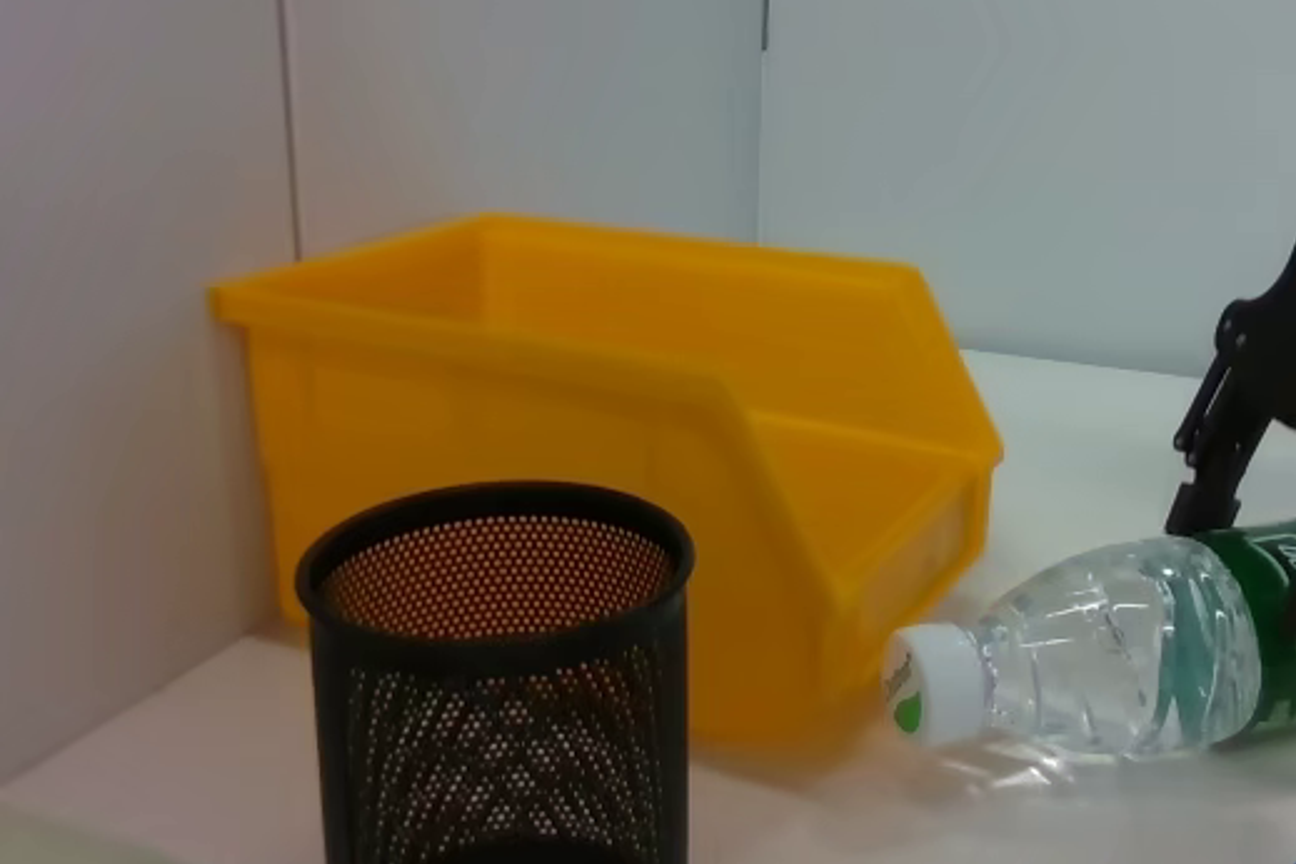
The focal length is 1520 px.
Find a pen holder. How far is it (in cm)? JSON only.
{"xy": [495, 727], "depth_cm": 29.7}
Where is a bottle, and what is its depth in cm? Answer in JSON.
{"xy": [1099, 640], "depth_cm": 41.8}
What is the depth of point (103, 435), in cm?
43.7
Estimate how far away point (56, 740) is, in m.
0.44
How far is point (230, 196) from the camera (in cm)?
47.1
